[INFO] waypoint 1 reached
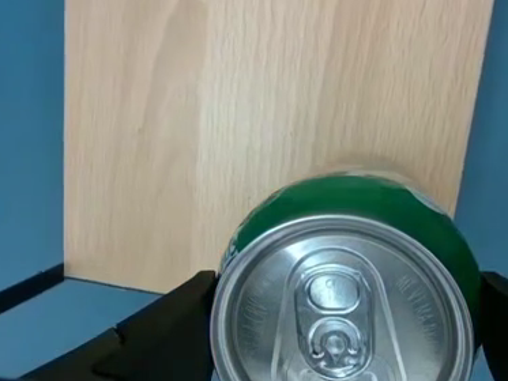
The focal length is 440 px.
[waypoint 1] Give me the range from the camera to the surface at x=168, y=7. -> approx. 20.3 cm
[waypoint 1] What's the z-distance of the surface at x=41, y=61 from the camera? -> approx. 27.4 cm
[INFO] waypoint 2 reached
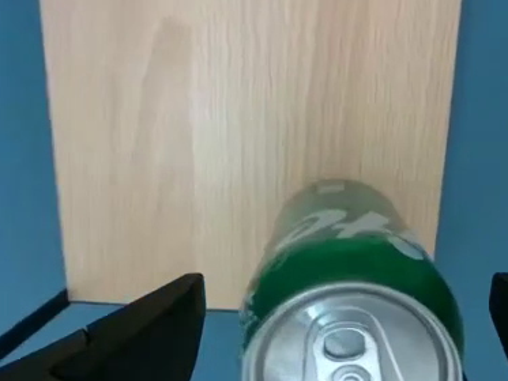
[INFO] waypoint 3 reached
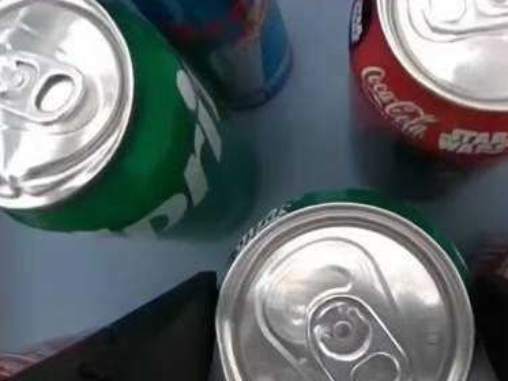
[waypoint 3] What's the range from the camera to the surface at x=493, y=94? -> approx. 8.7 cm
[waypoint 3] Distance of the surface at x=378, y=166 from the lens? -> approx. 20.2 cm
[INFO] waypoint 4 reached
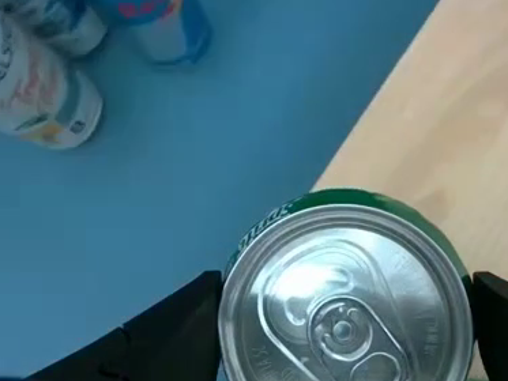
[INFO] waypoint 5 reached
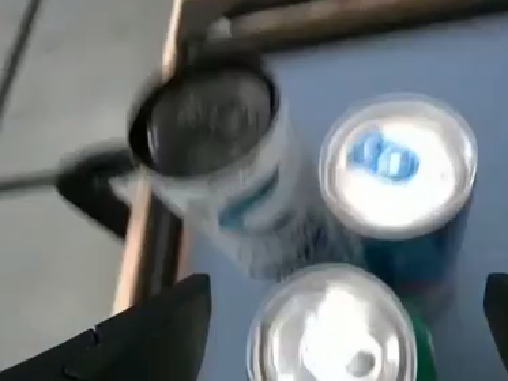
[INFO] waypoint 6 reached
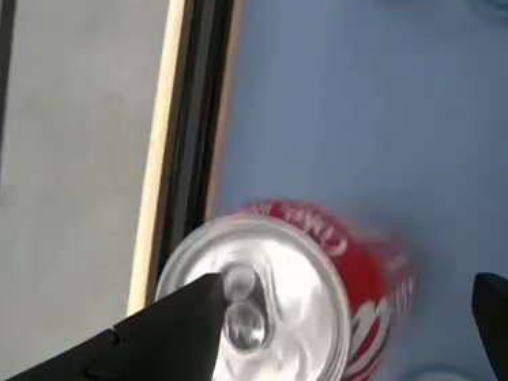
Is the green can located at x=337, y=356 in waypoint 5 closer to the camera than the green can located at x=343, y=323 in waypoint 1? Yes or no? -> no
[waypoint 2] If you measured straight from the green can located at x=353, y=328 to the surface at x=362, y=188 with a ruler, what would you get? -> approx. 11.4 cm
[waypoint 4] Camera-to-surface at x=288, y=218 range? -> approx. 9.3 cm
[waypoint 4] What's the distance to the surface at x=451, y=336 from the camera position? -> approx. 8.5 cm
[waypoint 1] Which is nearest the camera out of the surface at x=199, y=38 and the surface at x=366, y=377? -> the surface at x=366, y=377
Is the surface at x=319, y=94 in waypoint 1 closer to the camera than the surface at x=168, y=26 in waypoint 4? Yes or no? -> yes
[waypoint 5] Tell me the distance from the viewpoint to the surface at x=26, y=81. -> approx. 187.0 cm
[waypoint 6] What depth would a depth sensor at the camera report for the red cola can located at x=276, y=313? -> approx. 9.4 cm
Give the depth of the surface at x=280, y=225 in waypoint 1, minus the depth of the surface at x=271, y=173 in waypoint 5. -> -6.4 cm
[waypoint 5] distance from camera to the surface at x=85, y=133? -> approx. 159.3 cm
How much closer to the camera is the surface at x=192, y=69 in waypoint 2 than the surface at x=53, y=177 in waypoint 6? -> 120.0 cm
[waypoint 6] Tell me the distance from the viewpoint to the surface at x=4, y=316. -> approx. 147.6 cm
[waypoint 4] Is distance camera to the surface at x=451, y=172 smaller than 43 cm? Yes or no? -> yes
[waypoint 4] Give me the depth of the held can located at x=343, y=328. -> approx. 8.8 cm
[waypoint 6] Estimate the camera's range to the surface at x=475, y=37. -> approx. 20.0 cm
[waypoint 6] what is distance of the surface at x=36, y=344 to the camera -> approx. 141.2 cm
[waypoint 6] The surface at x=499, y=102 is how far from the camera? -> approx. 19.2 cm
